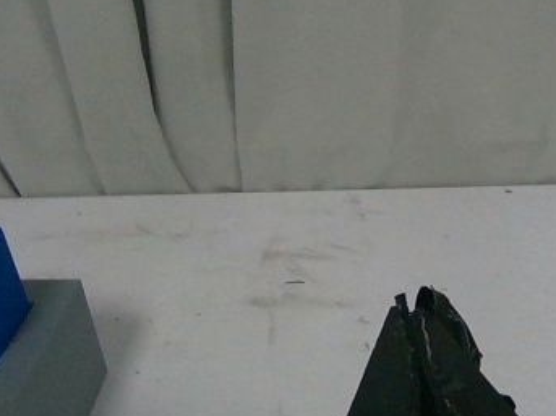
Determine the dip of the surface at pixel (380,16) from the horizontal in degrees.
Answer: 83 degrees
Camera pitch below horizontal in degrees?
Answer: 34 degrees
